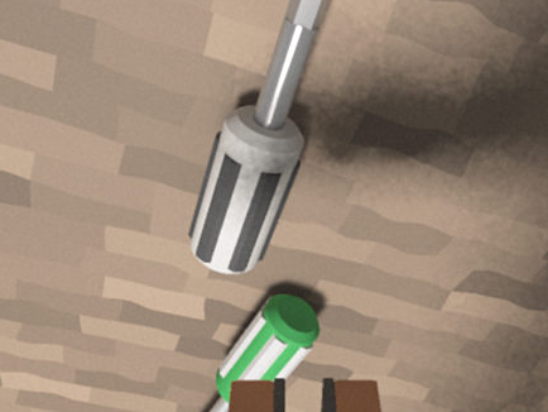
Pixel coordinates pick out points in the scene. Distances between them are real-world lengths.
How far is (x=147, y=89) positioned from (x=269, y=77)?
4.4 centimetres

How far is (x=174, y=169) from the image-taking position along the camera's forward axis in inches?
7.44

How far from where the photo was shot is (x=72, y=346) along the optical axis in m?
0.245

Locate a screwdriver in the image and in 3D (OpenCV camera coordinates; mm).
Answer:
(260, 357), at (-5, 59, 209)

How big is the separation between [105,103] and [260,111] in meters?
0.054

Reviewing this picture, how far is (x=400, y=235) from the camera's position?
0.204 m

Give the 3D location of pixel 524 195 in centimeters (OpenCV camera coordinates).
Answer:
(9.1, -0.4, 19.2)

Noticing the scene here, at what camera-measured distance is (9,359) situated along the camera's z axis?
251 mm

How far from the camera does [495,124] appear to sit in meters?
0.176

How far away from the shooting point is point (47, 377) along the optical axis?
0.258m

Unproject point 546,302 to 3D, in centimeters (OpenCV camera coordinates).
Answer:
(11.6, 4.1, 22.3)

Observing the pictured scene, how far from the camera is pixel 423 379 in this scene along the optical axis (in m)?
0.255

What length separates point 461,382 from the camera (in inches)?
10.05
